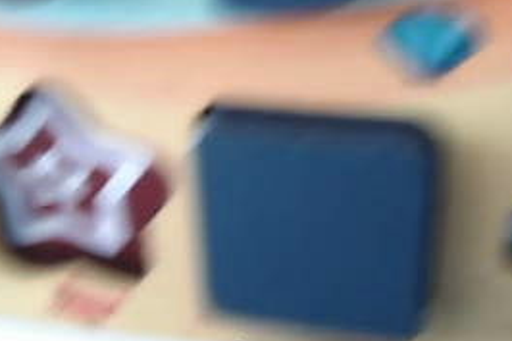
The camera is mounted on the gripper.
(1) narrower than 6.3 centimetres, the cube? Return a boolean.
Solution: true
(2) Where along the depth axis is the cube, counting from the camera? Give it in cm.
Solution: The cube sits about 12.6 centimetres away.
